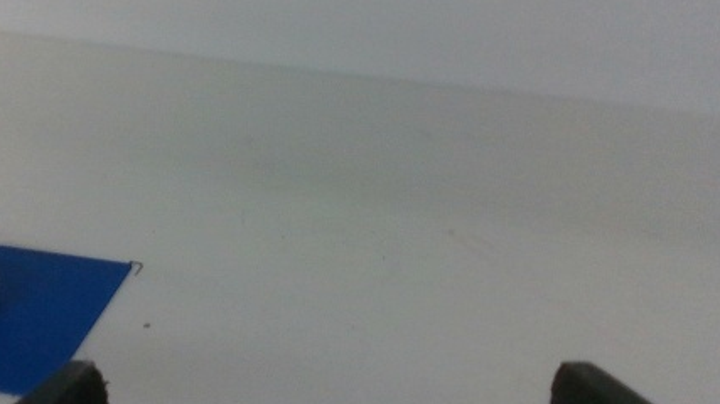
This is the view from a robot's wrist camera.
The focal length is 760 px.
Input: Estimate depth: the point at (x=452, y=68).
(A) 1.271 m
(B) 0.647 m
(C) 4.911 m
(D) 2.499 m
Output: B
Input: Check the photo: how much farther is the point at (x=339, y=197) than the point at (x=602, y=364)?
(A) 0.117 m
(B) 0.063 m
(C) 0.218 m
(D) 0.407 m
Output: A
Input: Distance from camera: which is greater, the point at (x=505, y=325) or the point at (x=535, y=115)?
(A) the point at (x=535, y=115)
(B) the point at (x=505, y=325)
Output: A
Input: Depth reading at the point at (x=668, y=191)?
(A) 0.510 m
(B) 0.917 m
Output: A
